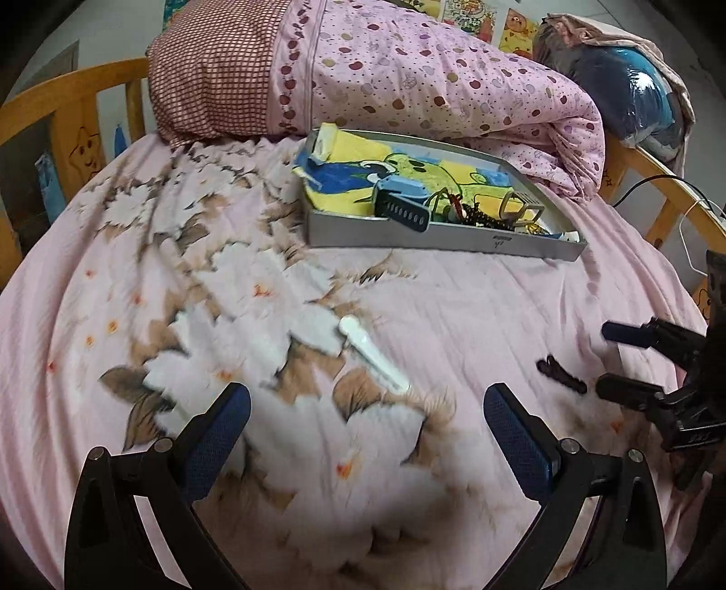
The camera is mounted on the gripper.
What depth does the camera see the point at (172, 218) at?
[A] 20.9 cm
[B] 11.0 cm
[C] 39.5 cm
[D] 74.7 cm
A
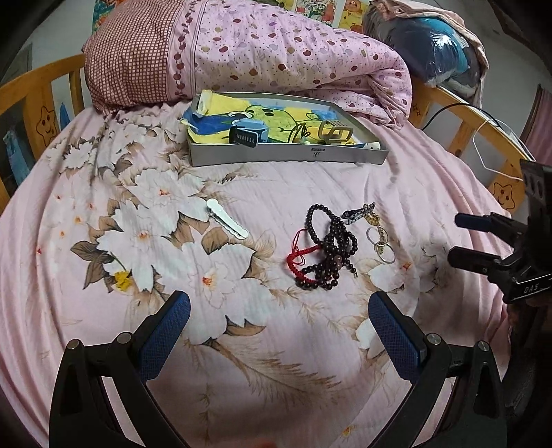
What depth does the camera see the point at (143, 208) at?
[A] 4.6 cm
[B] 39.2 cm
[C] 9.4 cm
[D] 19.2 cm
D
